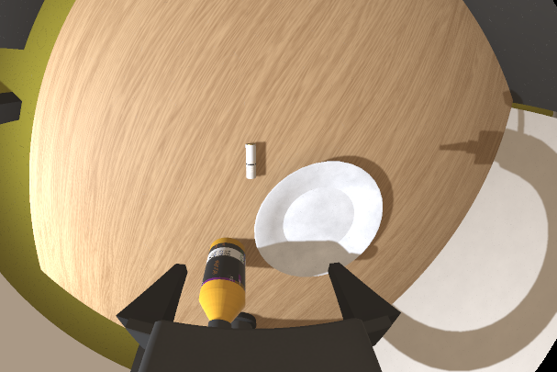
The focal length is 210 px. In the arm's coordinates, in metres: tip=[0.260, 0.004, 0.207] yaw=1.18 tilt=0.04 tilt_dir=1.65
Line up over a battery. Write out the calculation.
Battery: at (250, 161)
Where the gripper would land: (252, 164)
Error right in the picture ≈ -0.002 m
Error up in the picture ≈ 0.004 m
Picture right, in the arm's axes = (cos(yaw), sin(yaw)) = (cos(1.18), sin(1.18)) = (0.381, 0.925)
Picture up, in the arm's axes = (-sin(yaw), cos(yaw)) = (-0.925, 0.381)
Move = error right * picture right + error up * picture up = -0.002 * (0.381, 0.925) + 0.004 * (-0.925, 0.381) = (-0.004, 0.000) m
Goal = tip + move = (0.260, 0.004) + (-0.004, 0.000) = (0.256, 0.004) m
Length of the move = sqrt((-0.004)^2 + 0.000^2) = 0.004 m
Lined up before moving (within 0.02 m)? 0.004 < 0.02, so yes
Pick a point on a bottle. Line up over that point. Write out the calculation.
Bottle: at (224, 282)
Where the gripper would land: (252, 164)
Error right in the picture ≈ -0.040 m
Error up in the picture ≈ -0.136 m
Picture right, in the arm's axes = (cos(yaw), sin(yaw)) = (cos(1.18), sin(1.18)) = (0.381, 0.925)
Picture up, in the arm's axes = (-sin(yaw), cos(yaw)) = (-0.925, 0.381)
Move = error right * picture right + error up * picture up = -0.040 * (0.381, 0.925) + (-0.136) * (-0.925, 0.381) = (0.111, -0.089) m
Goal = tip + move = (0.260, 0.004) + (0.111, -0.089) = (0.371, -0.085) m
Length of the move = sqrt(0.111^2 + (-0.089)^2) = 0.142 m
Lined up before moving (within 0.02 m)? 0.142 >= 0.02, so no
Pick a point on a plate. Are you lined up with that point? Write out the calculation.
Plate: at (318, 219)
Where the gripper would land: (252, 164)
Error right in the picture ≈ 0.112 m
Error up in the picture ≈ -0.101 m
Picture right, in the arm's axes = (cos(yaw), sin(yaw)) = (cos(1.18), sin(1.18)) = (0.381, 0.925)
Picture up, in the arm's axes = (-sin(yaw), cos(yaw)) = (-0.925, 0.381)
Move = error right * picture right + error up * picture up = 0.112 * (0.381, 0.925) + (-0.101) * (-0.925, 0.381) = (0.136, 0.065) m
Goal = tip + move = (0.260, 0.004) + (0.136, 0.065) = (0.396, 0.069) m
Length of the move = sqrt(0.136^2 + 0.065^2) = 0.151 m
Lined up (within 0.02 m)? 0.151 >= 0.02, so no
